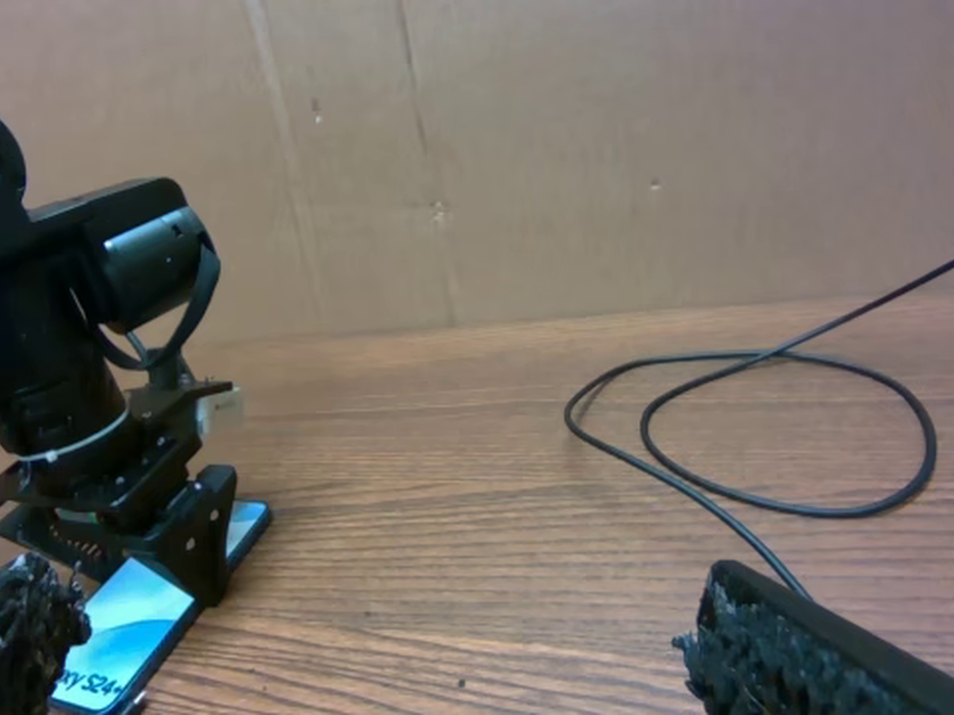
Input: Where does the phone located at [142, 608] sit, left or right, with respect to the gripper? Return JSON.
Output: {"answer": "left"}
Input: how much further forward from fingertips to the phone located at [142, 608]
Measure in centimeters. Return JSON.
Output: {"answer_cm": 19.7}
